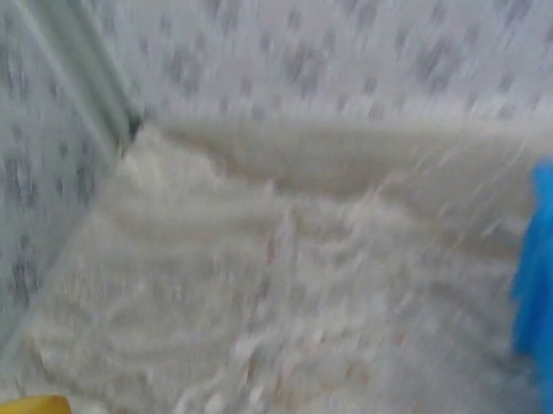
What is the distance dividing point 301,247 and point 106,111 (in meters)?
0.270

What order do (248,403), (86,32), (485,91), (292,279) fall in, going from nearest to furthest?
(248,403) → (292,279) → (485,91) → (86,32)

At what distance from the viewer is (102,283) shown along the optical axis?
1.297 ft

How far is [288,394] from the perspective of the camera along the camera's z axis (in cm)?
30.7

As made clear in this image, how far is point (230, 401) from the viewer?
0.312 m

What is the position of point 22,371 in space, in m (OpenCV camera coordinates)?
(-0.168, 0.109, 0.358)

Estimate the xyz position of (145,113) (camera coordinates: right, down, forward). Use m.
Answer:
(-0.132, -0.095, 0.551)

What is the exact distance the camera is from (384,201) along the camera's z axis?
392 millimetres

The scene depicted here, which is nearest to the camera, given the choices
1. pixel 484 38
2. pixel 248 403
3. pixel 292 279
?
pixel 248 403

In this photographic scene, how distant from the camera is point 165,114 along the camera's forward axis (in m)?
0.536

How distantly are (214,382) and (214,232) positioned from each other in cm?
12.2

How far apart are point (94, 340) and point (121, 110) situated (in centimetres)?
26.1

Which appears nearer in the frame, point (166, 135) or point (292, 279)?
point (292, 279)

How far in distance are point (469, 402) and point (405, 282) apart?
8.8 cm

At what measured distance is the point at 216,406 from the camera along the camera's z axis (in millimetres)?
311

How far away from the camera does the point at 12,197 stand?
0.445 metres

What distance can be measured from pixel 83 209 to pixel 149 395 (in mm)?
256

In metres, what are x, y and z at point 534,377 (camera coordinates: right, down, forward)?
(0.146, 0.096, 0.281)

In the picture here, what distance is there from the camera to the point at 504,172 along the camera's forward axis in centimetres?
38.8

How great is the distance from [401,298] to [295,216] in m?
0.107

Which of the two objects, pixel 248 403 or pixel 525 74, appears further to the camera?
pixel 525 74

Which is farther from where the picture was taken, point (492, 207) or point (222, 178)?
point (222, 178)

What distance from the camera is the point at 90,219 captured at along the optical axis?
1.461 feet
